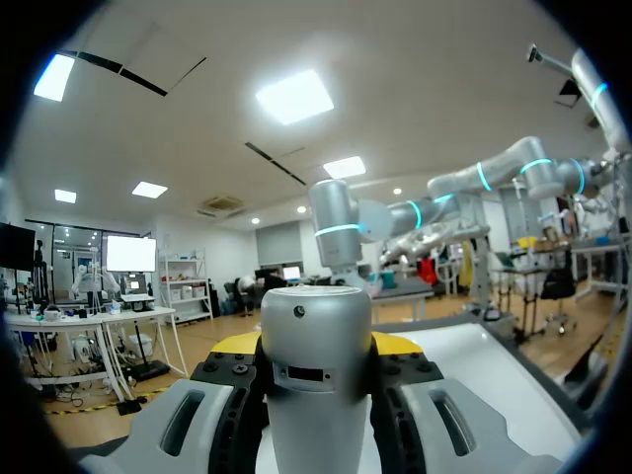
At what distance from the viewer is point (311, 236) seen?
17.585 feet

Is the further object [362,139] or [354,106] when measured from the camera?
[362,139]

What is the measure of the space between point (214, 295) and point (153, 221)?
2410 millimetres

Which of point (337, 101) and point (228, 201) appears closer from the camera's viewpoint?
point (337, 101)

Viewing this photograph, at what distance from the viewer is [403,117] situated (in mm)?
2072

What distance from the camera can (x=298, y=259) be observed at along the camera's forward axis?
5394 mm

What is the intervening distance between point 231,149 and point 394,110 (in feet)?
6.88

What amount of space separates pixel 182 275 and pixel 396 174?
203.44 inches

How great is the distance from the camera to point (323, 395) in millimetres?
68

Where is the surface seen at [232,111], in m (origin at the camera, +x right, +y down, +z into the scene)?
(-0.914, -1.379, 1.704)

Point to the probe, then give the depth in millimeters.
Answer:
(316, 385), 69 millimeters

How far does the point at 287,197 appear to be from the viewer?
438.0 centimetres

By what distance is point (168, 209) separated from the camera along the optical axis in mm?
3742

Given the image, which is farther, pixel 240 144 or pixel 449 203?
pixel 240 144

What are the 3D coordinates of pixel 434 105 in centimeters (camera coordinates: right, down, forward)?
(132.4, -163.2, 178.5)

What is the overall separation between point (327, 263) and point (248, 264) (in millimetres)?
5701

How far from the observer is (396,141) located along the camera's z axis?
2631 millimetres

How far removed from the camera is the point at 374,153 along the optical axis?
2964mm
